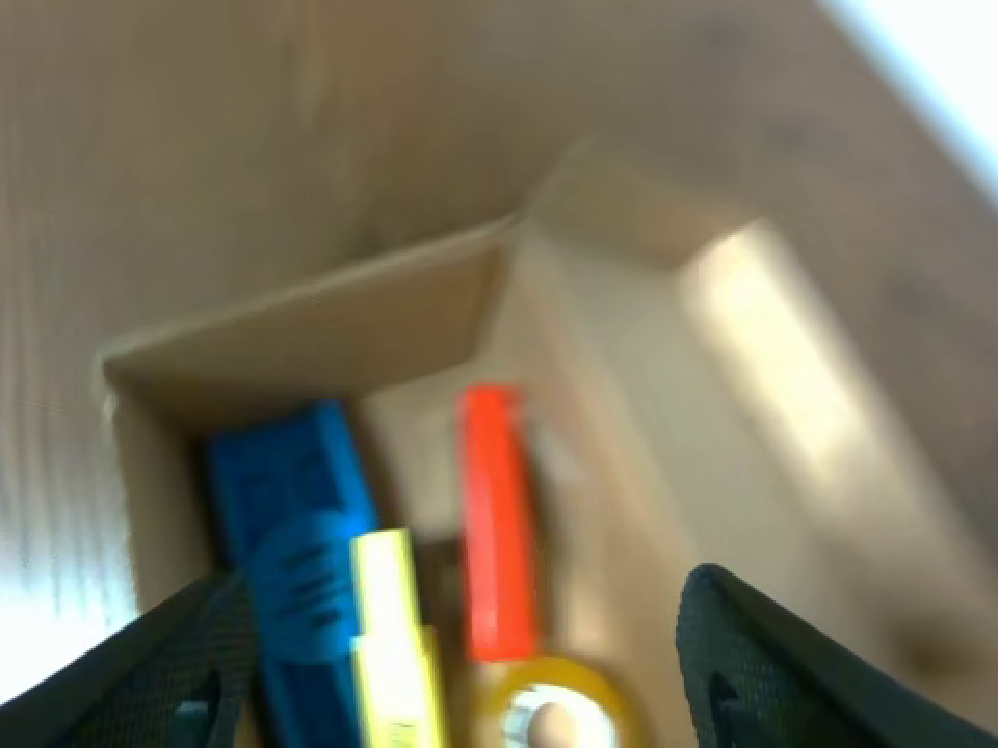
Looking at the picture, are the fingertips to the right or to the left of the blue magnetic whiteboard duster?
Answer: right
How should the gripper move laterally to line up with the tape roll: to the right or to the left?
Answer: right
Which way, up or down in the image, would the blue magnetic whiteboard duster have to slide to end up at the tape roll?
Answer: down
